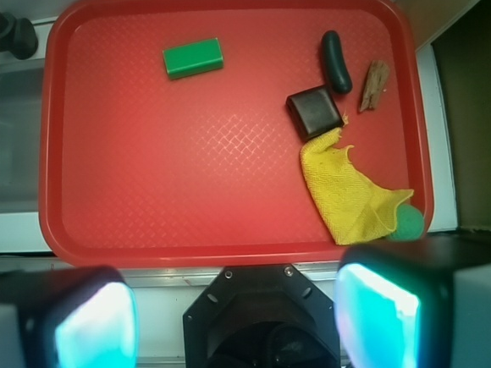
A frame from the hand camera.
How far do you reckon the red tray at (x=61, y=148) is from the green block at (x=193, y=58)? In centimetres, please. 17.3 centimetres
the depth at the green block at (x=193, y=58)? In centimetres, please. 29.7 centimetres
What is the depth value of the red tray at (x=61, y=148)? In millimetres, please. 296 millimetres
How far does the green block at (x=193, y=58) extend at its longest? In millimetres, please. 62 millimetres
